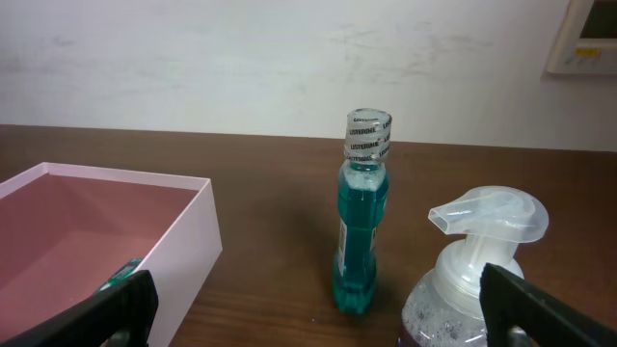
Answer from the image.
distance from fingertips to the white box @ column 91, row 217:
14 inches
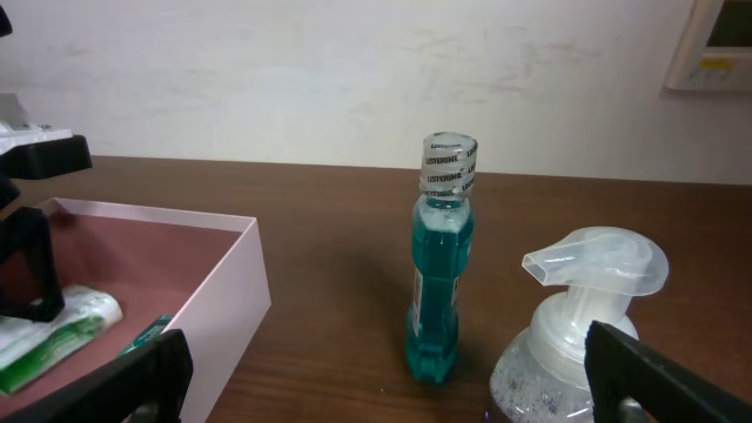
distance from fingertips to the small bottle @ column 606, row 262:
4 inches
